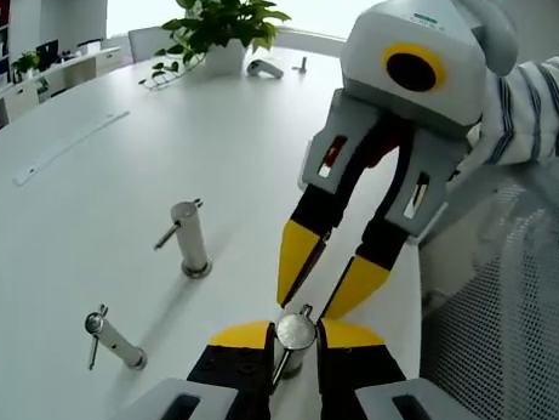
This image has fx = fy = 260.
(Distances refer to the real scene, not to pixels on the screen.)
Measured point to point, pixel [285, 312] and pixel [189, 94] are 0.576 meters apart.
The depth of pixel [234, 352] is 0.080 meters.
Of the two, pixel [352, 157] and pixel [194, 271], the farther is pixel [194, 271].
The vector from pixel [352, 157] to pixel [234, 352] has a length of 0.110 meters.
The direct distance between pixel [167, 141] and pixel [194, 271] works out to 0.258 meters.
Pixel [278, 174] is at a depth of 0.330 meters.
The z-distance from the camera to pixel [189, 94] is 0.568 meters.
